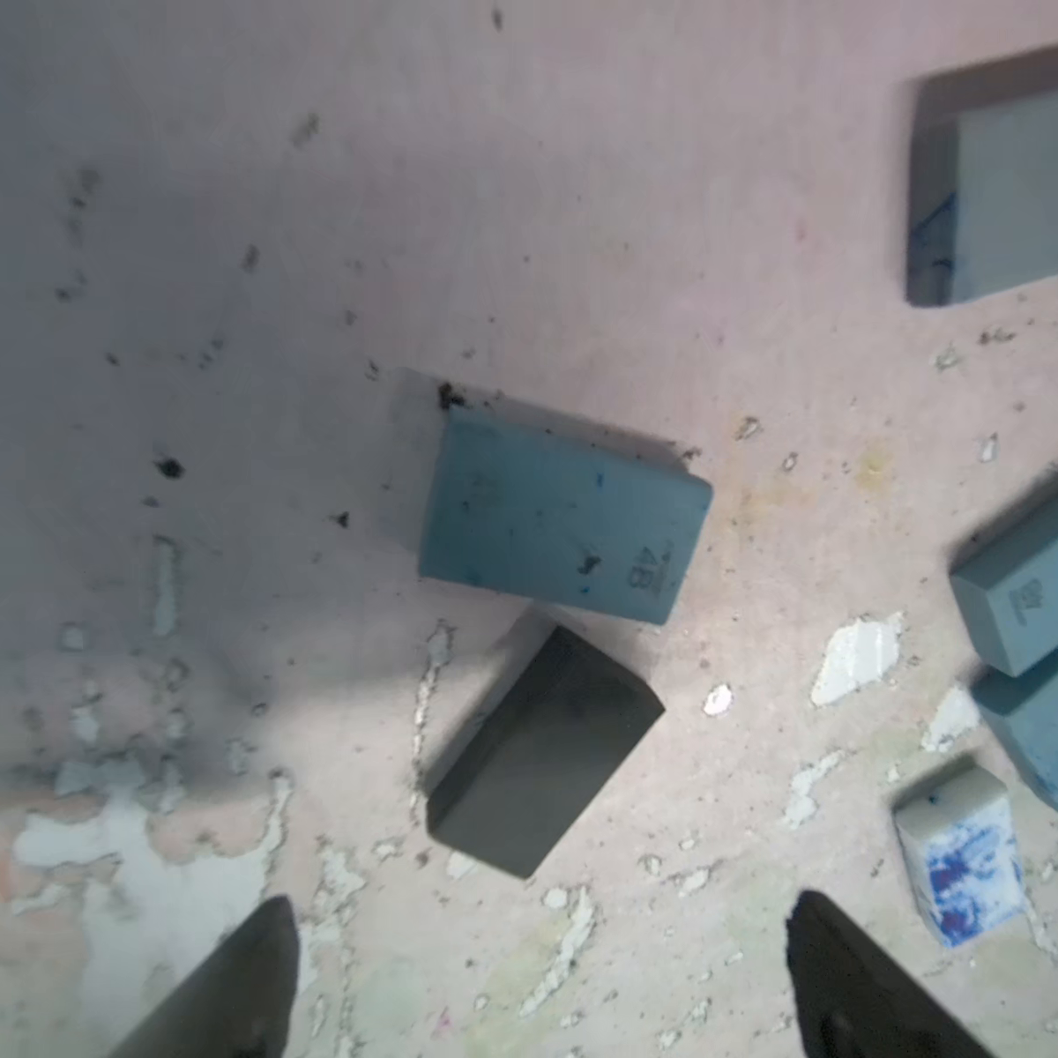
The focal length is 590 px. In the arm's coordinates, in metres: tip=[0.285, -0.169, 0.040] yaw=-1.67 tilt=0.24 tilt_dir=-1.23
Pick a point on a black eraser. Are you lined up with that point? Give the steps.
Black eraser: pixel (540, 750)
Going straight down, the gripper lands at: (523, 823)
Gap right in the picture ≈ 0.004 m
Gap up in the picture ≈ 0.014 m
Picture right, in the arm's axes = (cos(yaw), sin(yaw)) = (cos(-1.67), sin(-1.67)) = (-0.099, -0.995)
Picture up, in the arm's axes = (-sin(yaw), cos(yaw)) = (0.995, -0.099)
Move = gap right × picture right + gap up × picture up = 0.004 × (-0.099, -0.995) + 0.014 × (0.995, -0.099) = (0.014, -0.005) m
New position = tip + move = (0.285, -0.169) + (0.014, -0.005) = (0.299, -0.174) m
Length of the move = √(0.014² + (-0.005)²) = 0.015 m
Lined up (within 0.02 m)? 0.015 < 0.02, so yes
